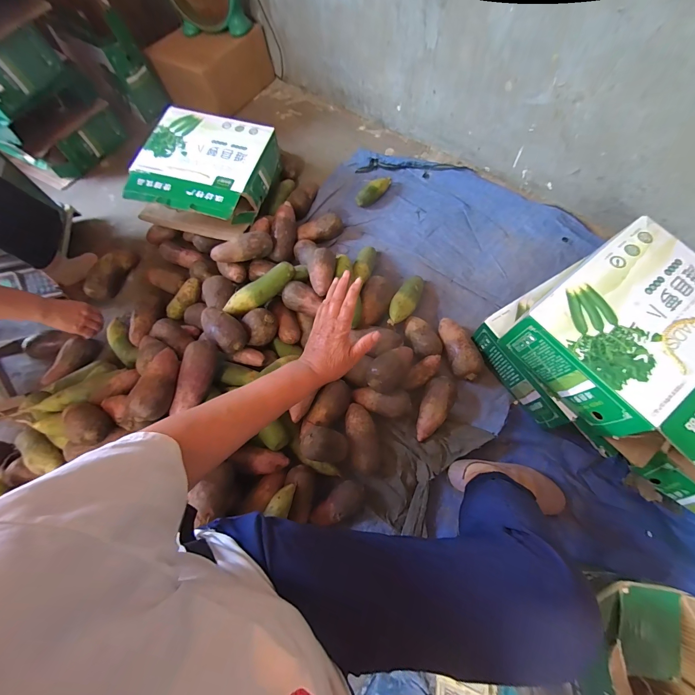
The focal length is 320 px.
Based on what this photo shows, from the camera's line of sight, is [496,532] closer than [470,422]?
Yes

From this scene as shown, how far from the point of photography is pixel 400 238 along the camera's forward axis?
0.998 meters

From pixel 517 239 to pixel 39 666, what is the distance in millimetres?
1100

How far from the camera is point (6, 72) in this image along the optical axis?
2.955 ft

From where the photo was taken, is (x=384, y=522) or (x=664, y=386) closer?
(x=664, y=386)

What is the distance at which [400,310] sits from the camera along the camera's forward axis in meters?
0.833

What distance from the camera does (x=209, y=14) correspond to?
112.1 centimetres

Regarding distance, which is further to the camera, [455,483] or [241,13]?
[241,13]

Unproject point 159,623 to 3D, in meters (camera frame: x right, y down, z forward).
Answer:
(-0.096, 0.141, 0.166)

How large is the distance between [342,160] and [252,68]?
1.732ft

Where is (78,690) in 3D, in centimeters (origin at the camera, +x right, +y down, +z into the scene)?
(-9.9, 12.6, 11.9)

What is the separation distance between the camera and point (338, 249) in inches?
39.59

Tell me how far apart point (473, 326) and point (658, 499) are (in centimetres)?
52.4

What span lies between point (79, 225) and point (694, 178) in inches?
68.26

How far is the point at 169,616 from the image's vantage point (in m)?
0.174

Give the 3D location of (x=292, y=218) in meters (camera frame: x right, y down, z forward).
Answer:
(-0.162, -0.380, 0.950)

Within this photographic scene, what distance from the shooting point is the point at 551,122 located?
84.5 cm

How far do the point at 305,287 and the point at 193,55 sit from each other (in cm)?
97.5

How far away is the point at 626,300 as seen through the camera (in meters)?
0.575

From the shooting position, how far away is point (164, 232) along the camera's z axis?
3.354 feet

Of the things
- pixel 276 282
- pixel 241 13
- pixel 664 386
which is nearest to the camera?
pixel 664 386

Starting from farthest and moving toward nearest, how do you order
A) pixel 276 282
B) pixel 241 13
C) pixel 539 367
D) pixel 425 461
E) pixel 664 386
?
pixel 241 13 → pixel 276 282 → pixel 425 461 → pixel 539 367 → pixel 664 386

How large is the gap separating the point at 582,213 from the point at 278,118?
3.643 ft
